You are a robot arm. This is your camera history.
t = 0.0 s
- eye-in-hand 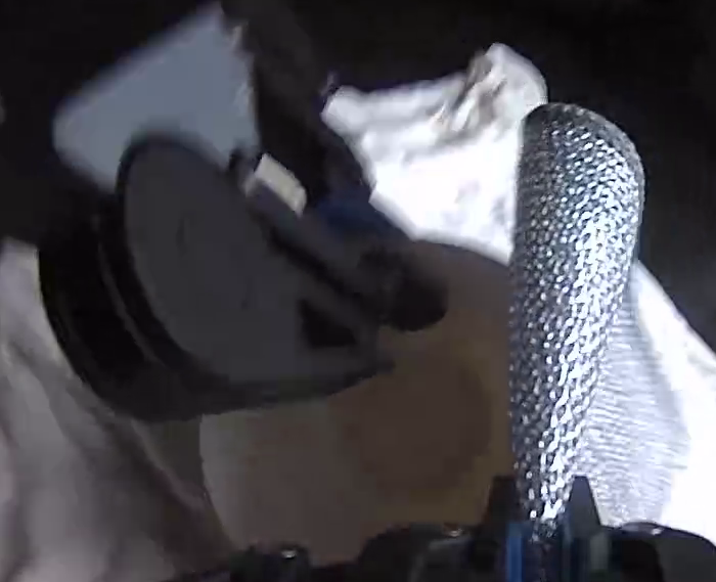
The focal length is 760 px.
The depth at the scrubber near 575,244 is 0.13 m.
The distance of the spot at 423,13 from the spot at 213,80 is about 0.42 m.
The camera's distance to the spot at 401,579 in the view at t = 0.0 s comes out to 0.08 m.
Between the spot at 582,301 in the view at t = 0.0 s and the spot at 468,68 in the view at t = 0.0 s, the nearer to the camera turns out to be the spot at 582,301 in the view at t = 0.0 s.
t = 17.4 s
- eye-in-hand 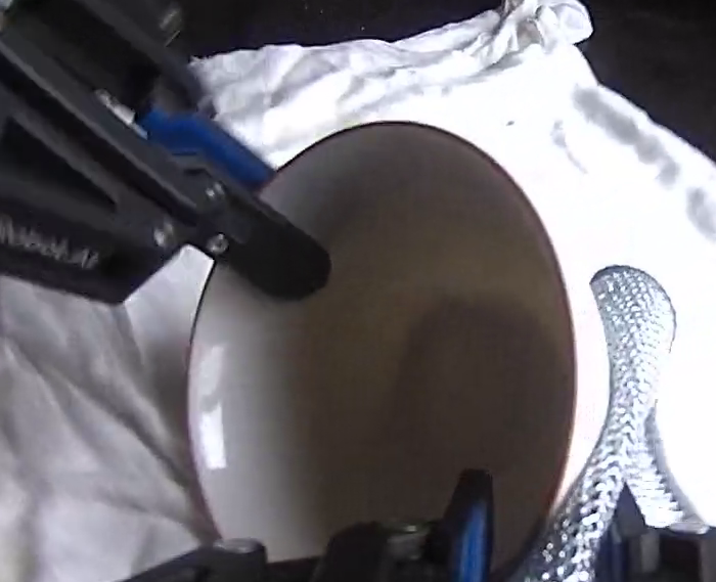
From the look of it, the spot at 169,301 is 0.25 m from the camera.
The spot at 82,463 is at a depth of 0.21 m.
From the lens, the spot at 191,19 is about 0.40 m away.
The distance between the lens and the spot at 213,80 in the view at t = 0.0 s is 0.14 m.
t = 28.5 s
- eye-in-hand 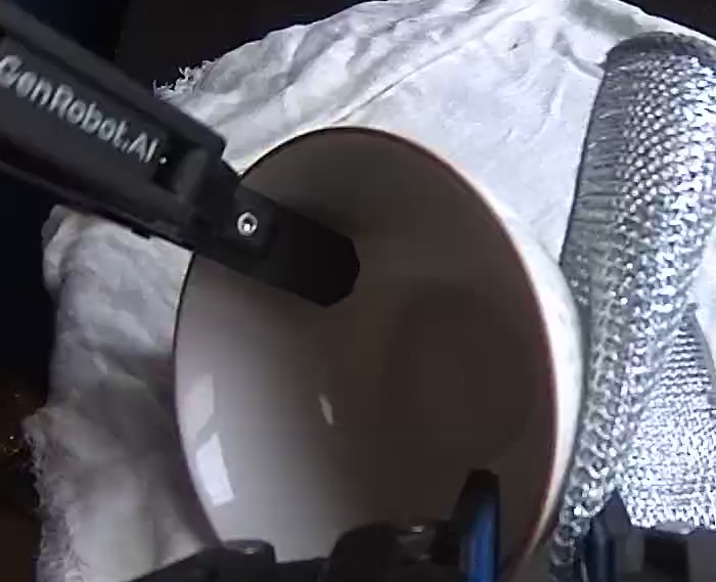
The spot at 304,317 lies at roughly 0.18 m from the camera.
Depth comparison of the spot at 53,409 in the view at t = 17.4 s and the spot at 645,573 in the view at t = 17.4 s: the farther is the spot at 53,409 in the view at t = 17.4 s.
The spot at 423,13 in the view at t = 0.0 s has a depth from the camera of 0.53 m.
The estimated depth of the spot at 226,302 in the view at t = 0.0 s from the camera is 0.12 m.
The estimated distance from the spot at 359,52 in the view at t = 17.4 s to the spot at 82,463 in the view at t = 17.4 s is 0.24 m.
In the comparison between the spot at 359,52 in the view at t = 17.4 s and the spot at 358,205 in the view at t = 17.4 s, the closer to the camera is the spot at 358,205 in the view at t = 17.4 s.
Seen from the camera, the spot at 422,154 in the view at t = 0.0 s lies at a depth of 0.39 m.
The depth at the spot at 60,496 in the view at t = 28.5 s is 0.23 m.
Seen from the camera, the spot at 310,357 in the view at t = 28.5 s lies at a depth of 0.18 m.
